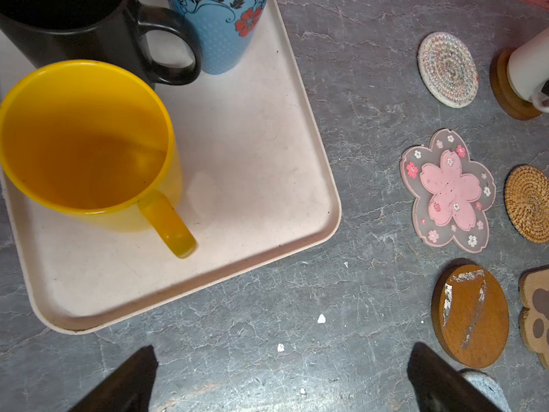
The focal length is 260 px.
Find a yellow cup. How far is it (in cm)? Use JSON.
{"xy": [57, 109], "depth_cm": 15.3}
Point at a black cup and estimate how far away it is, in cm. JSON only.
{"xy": [103, 25], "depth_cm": 15.0}
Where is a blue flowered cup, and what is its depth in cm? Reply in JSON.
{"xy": [222, 9], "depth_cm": 17.9}
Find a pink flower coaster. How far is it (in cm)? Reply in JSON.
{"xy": [449, 182], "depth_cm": 33.7}
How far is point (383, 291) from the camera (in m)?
0.288
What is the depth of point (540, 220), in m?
0.372
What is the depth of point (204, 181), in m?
0.246
